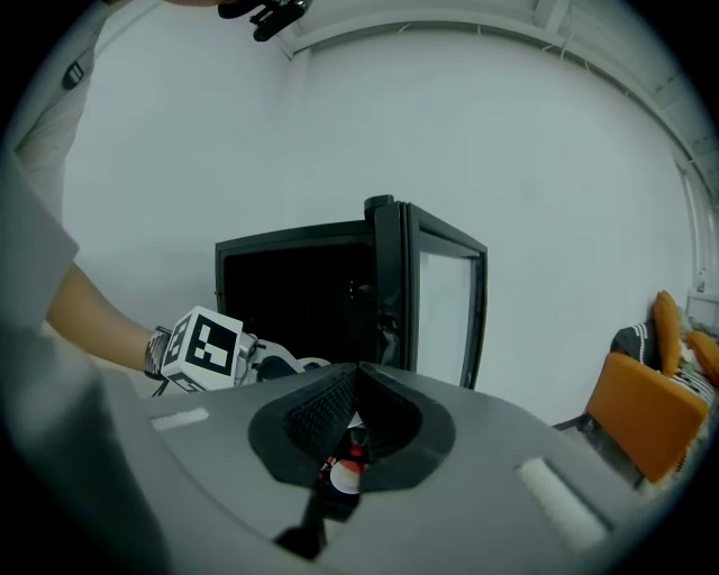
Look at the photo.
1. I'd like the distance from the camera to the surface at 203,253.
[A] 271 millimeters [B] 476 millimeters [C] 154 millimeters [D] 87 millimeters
[B]
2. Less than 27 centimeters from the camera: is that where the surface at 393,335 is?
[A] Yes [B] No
[A]
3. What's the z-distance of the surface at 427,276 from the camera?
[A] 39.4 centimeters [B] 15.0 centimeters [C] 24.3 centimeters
[C]
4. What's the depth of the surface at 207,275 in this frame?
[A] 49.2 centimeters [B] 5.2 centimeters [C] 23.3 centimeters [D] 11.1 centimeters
[A]
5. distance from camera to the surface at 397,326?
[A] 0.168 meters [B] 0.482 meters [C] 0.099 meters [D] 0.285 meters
[A]
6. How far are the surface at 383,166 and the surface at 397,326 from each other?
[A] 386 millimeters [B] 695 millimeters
[B]
